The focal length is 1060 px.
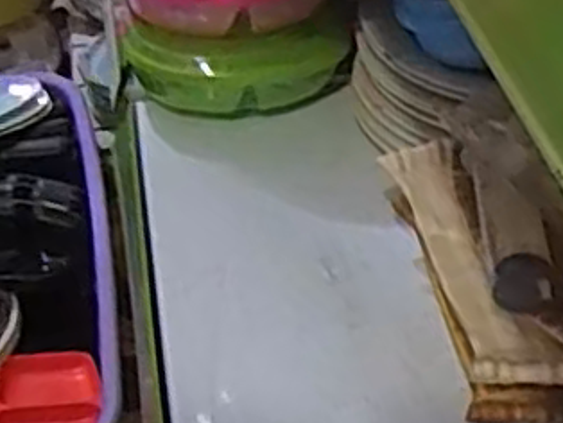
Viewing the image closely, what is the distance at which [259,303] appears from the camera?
2.145ft

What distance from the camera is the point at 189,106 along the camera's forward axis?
77.6 cm

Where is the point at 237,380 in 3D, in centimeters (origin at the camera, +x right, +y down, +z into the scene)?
(-2.5, 9.7, 60.5)

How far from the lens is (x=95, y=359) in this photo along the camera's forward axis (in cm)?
79.2

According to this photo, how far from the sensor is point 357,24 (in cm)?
74.2

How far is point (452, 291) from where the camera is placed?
59.3 centimetres

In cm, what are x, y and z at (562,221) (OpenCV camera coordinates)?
(14.3, 0.5, 54.7)

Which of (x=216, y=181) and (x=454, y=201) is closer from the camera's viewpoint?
(x=454, y=201)

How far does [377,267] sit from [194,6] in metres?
0.223

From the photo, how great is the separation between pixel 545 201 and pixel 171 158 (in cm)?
31.6

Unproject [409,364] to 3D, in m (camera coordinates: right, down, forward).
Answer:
(0.075, 0.090, 0.621)

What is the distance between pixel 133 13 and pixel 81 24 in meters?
0.378

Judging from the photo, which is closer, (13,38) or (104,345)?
(104,345)

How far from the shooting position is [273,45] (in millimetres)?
756

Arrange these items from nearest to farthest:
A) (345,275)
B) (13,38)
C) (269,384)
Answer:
(269,384), (345,275), (13,38)

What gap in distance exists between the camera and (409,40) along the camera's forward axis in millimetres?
699

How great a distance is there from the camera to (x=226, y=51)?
0.738 meters

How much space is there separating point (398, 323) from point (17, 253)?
0.345m

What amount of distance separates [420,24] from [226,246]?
0.614 feet

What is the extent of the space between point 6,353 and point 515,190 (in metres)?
0.409

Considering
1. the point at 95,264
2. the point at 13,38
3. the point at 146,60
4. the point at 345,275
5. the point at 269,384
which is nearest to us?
the point at 269,384

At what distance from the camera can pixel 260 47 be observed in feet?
2.477

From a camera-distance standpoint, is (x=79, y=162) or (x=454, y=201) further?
(x=79, y=162)
